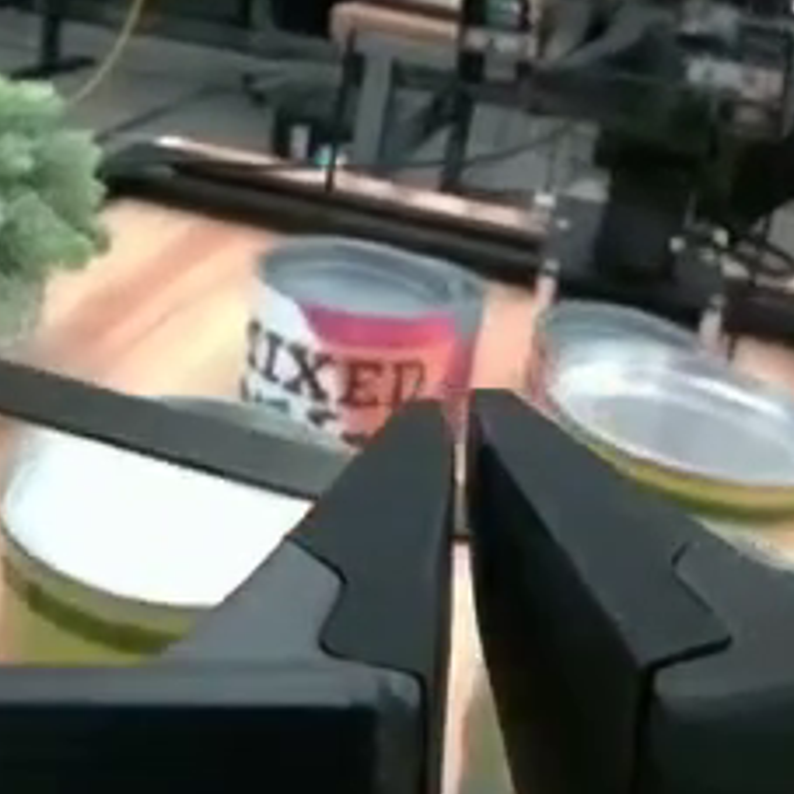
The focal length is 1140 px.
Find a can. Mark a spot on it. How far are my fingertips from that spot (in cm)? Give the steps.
Where the fingertips would meet: at (452, 444), depth: about 11.0 cm
Can: at (355, 334), depth: about 26.4 cm
Forward = object depth - fingertip depth = 26.4 - 11.0 = 15.4 cm
Right of the fingertips: about -0.8 cm
Down from the fingertips: about 0.1 cm
Distance = sqrt(forward^2 + right^2 + down^2) = sqrt(15.4^2 + (-0.8)^2 + 0.1^2) = 15.4 cm
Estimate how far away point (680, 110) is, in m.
0.58
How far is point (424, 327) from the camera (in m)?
0.27
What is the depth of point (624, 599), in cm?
6.5
